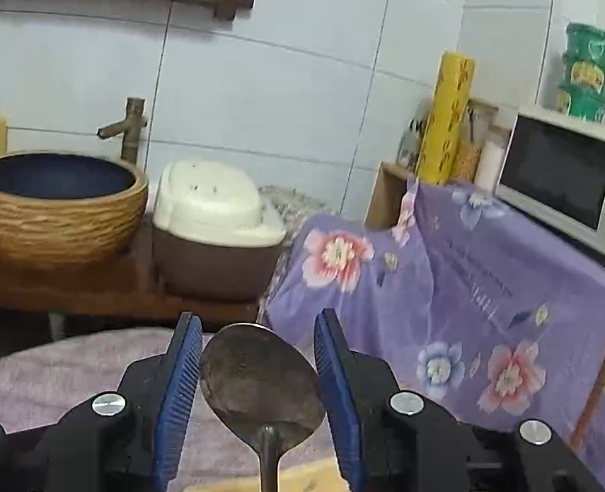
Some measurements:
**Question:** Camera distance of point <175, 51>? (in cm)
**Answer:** 97.2 centimetres

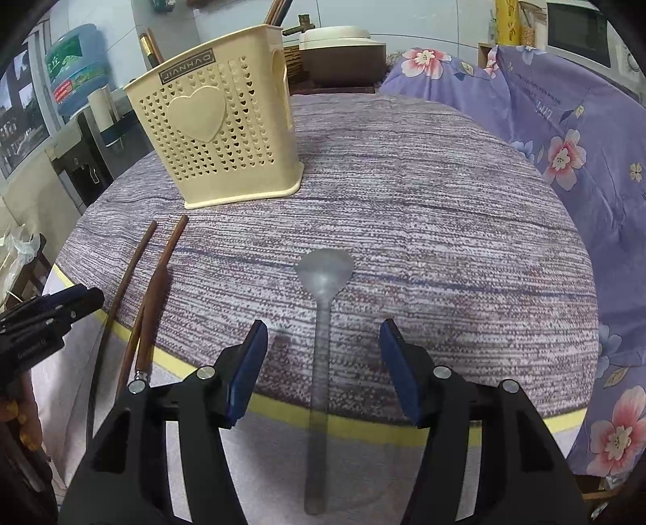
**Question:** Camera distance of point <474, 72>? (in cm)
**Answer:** 43.9 centimetres

